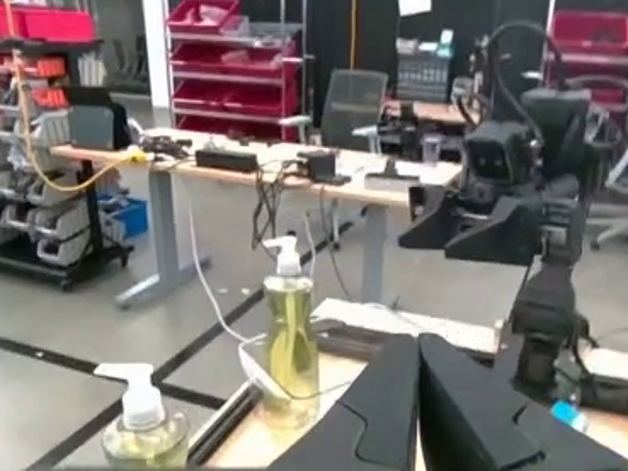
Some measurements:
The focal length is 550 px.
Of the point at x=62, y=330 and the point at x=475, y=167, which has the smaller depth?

The point at x=475, y=167

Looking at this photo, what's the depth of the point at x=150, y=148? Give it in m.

2.65 m

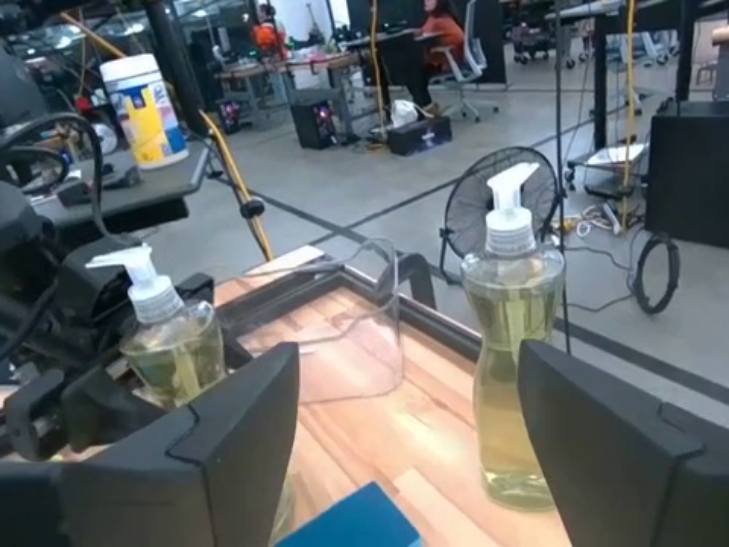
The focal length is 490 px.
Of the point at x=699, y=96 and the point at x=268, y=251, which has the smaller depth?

The point at x=268, y=251

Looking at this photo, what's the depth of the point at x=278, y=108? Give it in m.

6.43 m

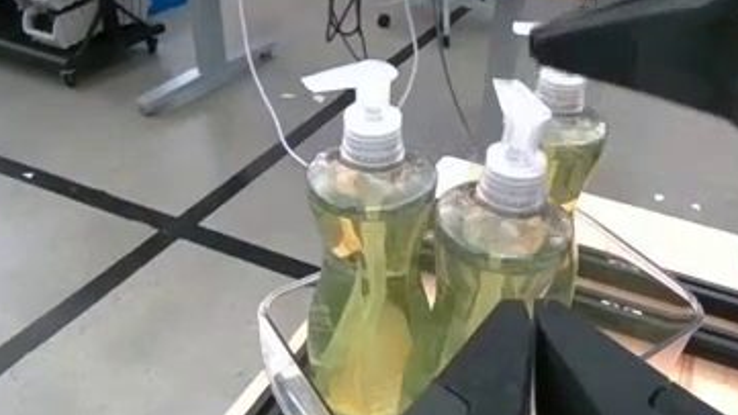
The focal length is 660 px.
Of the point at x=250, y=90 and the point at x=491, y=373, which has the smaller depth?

The point at x=491, y=373

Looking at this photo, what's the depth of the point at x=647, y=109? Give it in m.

2.76 m

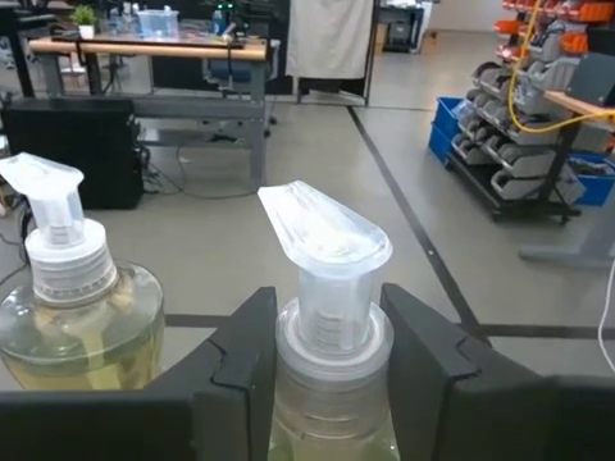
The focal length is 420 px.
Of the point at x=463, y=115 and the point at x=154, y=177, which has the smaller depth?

The point at x=154, y=177

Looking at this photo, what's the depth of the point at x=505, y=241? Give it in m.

2.36 m

